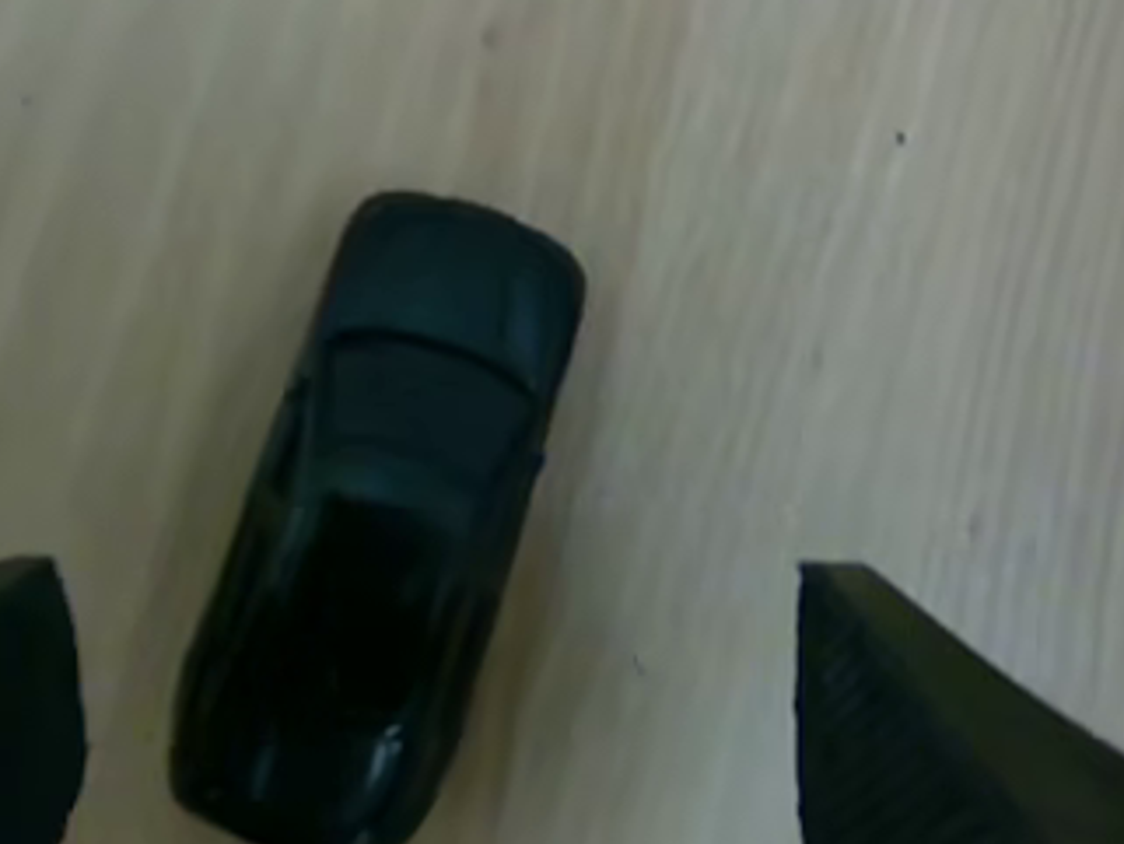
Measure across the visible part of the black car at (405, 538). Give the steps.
Physical span ≈ 2.7 cm
Opposite edges: (250, 486), (509, 573)
Span in pixels = √((509 − 250)² + (573 − 486)²) = 273 px
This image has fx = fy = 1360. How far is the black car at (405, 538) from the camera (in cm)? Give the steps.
Depth = focal length × physical span / span in pixels = 1360 × 2.7 / 273 = 13.5 cm
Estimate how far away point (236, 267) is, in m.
0.153
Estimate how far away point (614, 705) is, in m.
0.151
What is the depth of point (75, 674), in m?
0.116
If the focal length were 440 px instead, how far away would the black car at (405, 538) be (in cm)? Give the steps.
Depth = focal length × physical span / span in pixels = 440 × 2.7 / 273 = 4.4 cm
